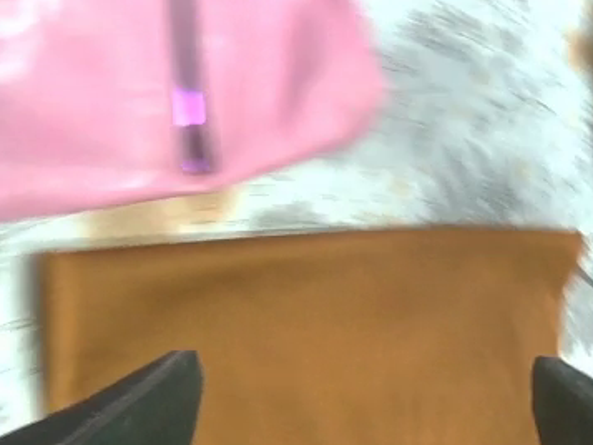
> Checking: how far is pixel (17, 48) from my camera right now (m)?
0.237
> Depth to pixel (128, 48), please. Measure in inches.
10.7
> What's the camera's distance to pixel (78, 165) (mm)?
250
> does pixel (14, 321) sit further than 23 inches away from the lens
No.
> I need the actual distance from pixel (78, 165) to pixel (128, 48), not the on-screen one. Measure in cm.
5.3
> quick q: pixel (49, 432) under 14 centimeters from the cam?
Yes.
